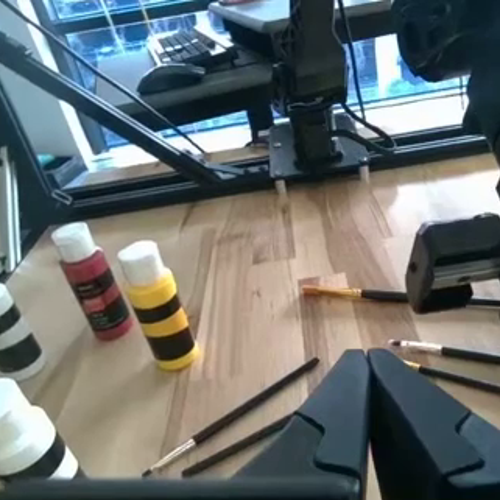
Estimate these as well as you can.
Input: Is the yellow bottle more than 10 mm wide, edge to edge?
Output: yes
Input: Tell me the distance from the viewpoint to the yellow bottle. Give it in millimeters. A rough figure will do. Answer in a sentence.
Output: In this image, the depth of the yellow bottle is roughly 348 mm.
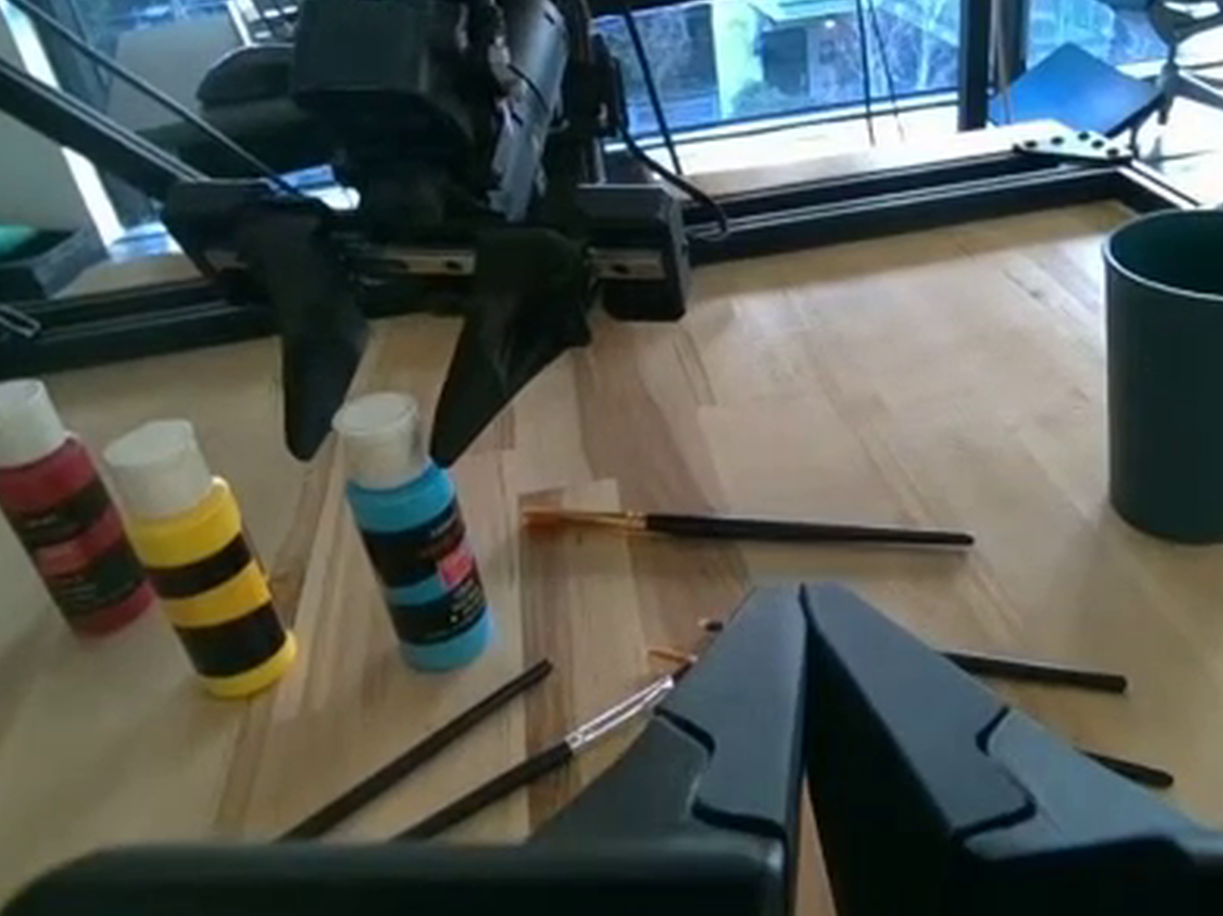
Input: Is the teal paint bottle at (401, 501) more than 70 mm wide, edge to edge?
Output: no
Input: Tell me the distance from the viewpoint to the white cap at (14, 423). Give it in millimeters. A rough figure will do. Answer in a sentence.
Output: In this image, the depth of the white cap at (14, 423) is roughly 352 mm.
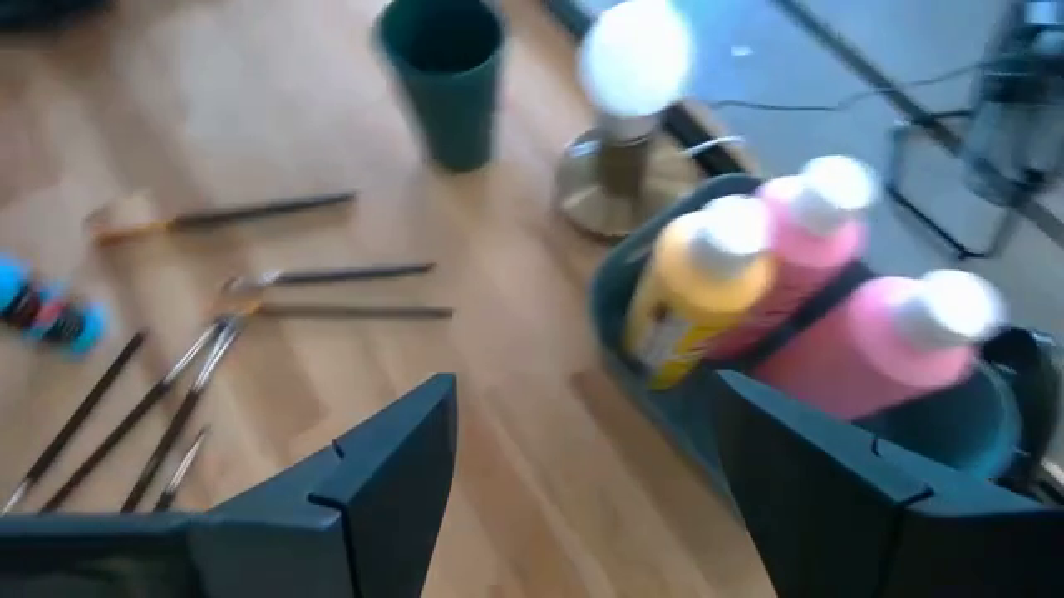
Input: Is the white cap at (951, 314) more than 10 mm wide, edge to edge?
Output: yes
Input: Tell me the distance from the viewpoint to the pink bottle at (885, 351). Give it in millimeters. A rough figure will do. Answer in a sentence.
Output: In this image, the depth of the pink bottle at (885, 351) is roughly 215 mm.
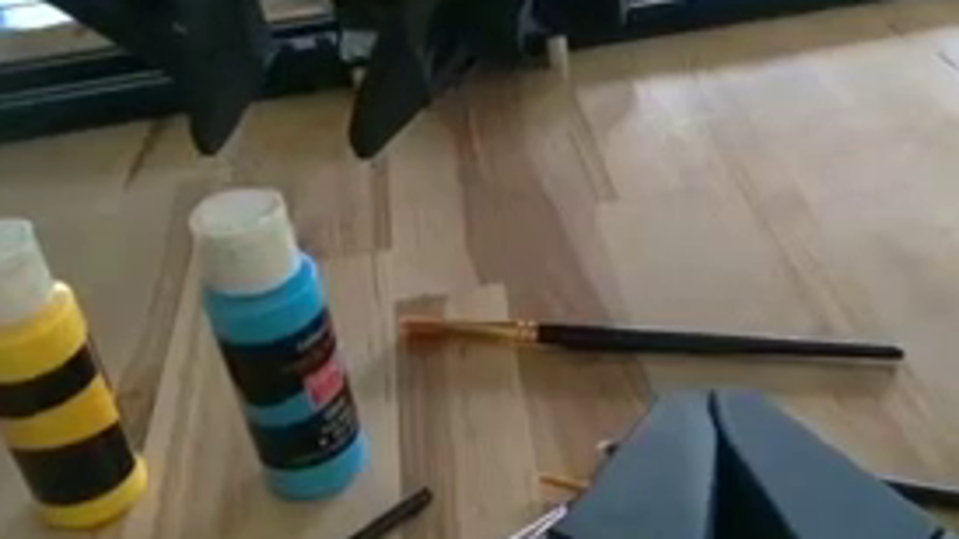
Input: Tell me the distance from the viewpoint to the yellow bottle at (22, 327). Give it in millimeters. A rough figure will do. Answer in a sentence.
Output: In this image, the depth of the yellow bottle at (22, 327) is roughly 322 mm.
